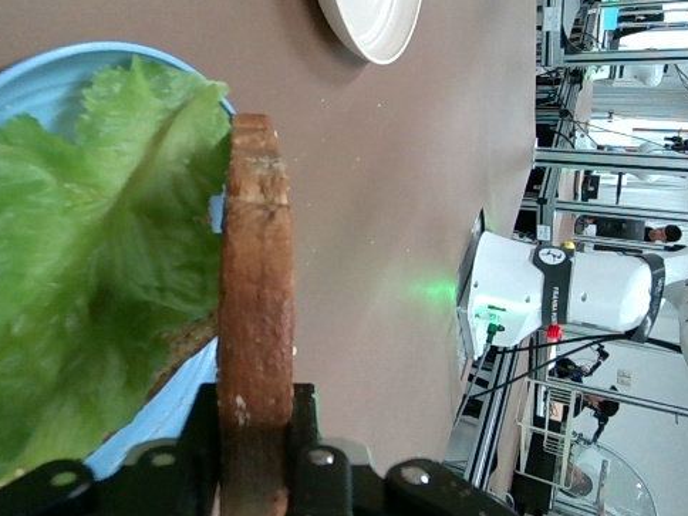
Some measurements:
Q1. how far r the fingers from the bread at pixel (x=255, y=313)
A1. The gap is 0.052 meters.

